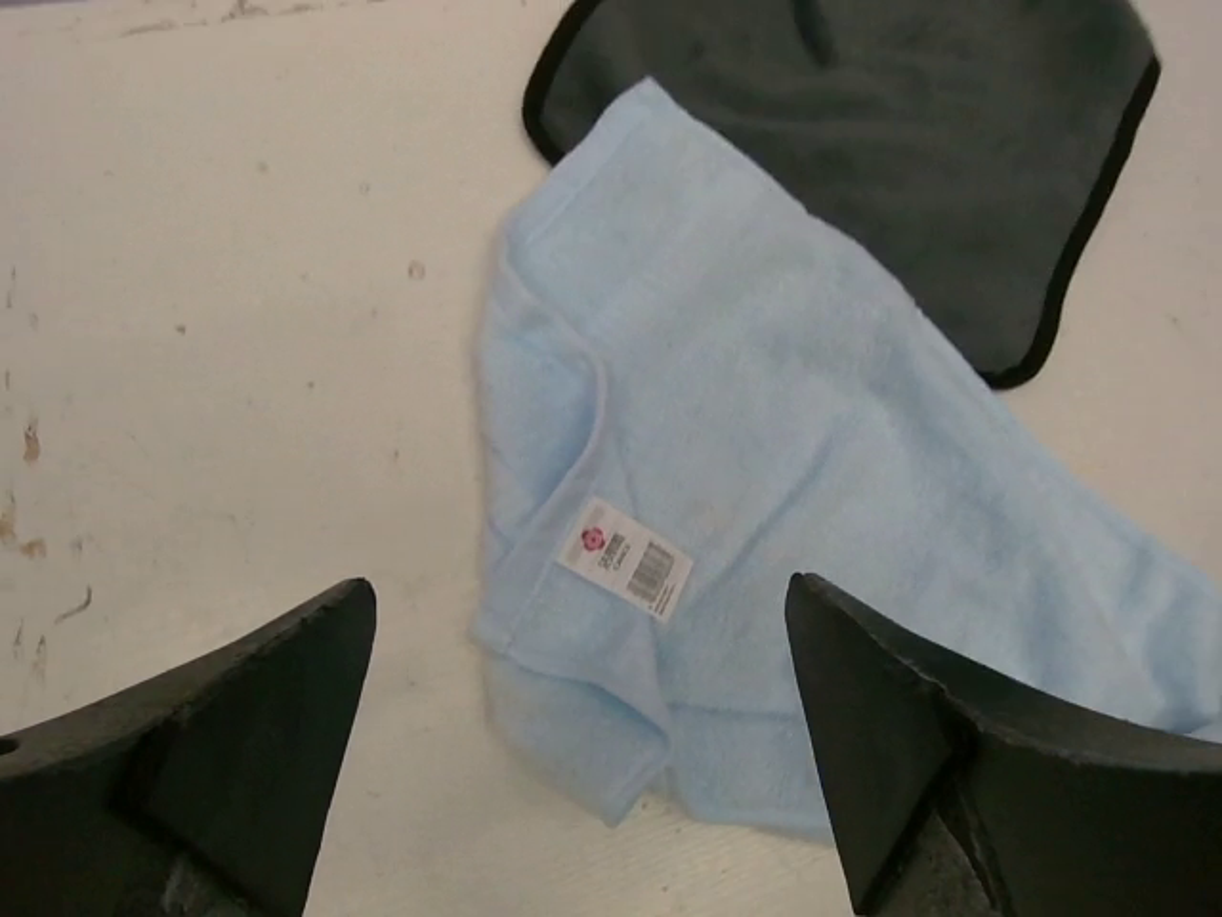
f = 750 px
- How wide is the white care tag near 608,549, for grasping purposes? I need it in cm. Round it. Format: JSON
- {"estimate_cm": 3}
- Can u tell how long the white care tag near 608,549 is
I need it in cm. Round it. Format: JSON
- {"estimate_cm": 5}
- For this image, determine the depth of the dark towel near 957,132. I need it in cm. Round it. Format: JSON
- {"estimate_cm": 38}
- If you measured straight from the light blue towel near 701,362 to the dark towel near 957,132 with a ruler, what would you get? I need it in cm. Round it. Format: JSON
- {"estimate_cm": 19}
- please estimate depth for the light blue towel near 701,362
I need it in cm. Round it. Format: JSON
- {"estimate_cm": 33}
